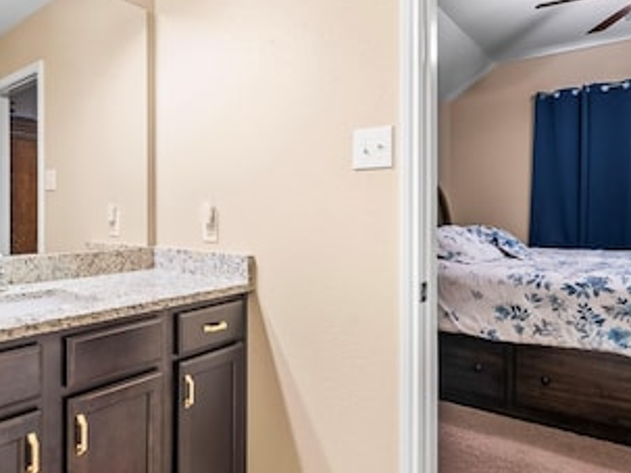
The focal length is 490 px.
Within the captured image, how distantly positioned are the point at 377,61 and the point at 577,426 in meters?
2.21

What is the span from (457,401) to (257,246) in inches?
74.2

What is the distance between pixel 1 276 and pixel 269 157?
1.01 metres

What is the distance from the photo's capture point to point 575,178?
15.3ft

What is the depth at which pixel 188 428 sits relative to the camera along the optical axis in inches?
61.0

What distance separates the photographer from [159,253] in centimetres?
198

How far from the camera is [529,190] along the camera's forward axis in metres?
4.86

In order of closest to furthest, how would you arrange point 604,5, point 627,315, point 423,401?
point 423,401 < point 627,315 < point 604,5

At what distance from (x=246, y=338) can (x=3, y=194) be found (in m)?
1.02

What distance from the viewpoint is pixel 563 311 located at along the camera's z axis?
9.04 feet

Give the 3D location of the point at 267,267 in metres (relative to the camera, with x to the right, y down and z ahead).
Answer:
(-0.19, 0.11, 1.75)

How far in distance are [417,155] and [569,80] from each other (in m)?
3.93

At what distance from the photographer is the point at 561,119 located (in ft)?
15.3

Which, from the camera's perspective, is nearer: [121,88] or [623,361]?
[121,88]

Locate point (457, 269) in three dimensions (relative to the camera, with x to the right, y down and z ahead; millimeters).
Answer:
(770, 185, 3077)

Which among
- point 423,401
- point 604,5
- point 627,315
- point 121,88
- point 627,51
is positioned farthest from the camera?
point 627,51

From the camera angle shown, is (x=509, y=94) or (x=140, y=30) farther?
(x=509, y=94)

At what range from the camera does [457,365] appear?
9.99 ft

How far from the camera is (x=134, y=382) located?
4.43ft

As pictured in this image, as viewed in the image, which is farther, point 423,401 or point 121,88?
point 121,88

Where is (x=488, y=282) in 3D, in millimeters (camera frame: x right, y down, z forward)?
(897, 244, 2947)

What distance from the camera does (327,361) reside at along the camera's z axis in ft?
5.37

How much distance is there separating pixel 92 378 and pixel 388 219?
939mm
